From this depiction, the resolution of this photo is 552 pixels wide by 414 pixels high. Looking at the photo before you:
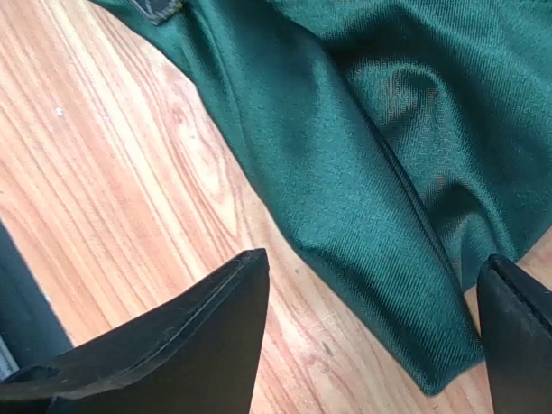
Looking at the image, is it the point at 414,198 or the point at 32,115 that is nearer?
the point at 414,198

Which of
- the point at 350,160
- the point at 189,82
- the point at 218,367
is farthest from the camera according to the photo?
the point at 189,82

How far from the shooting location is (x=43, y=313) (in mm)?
227

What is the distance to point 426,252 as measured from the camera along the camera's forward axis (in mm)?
164

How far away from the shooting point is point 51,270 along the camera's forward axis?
0.711 feet

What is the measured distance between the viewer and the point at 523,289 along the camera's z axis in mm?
106

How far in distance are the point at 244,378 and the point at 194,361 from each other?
0.034 metres

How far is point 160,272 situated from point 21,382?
0.427 ft

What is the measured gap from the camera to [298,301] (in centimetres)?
19.7

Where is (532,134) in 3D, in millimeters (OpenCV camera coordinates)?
(77, -22, 164)

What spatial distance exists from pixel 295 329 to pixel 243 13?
10.3cm

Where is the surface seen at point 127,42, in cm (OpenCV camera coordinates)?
(-4.7, -5.4, 19.9)

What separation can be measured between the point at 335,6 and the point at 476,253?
8.8cm

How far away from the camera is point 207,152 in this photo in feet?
0.649

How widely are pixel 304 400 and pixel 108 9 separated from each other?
143mm

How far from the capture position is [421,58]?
172mm

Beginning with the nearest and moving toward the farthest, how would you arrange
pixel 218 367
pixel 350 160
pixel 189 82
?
pixel 218 367 < pixel 350 160 < pixel 189 82

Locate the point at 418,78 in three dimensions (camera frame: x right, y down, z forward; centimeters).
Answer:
(4.4, -3.9, 17.3)

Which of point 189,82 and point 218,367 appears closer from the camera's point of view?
point 218,367

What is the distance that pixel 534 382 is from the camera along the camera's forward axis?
0.289 ft

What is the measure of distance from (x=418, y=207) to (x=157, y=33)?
0.316ft

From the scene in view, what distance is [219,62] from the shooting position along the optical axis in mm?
175
